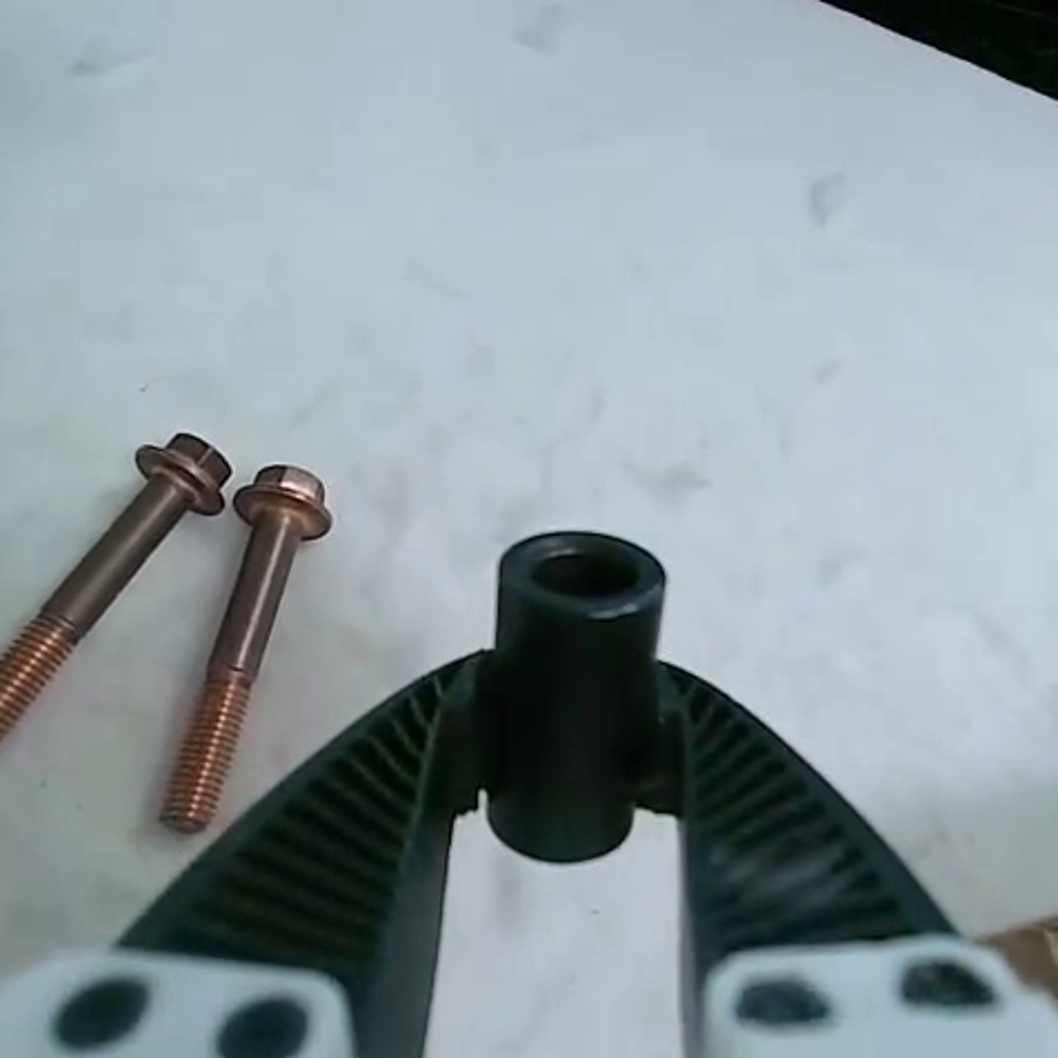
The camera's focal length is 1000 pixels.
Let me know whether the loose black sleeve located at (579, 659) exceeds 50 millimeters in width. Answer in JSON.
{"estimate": false}
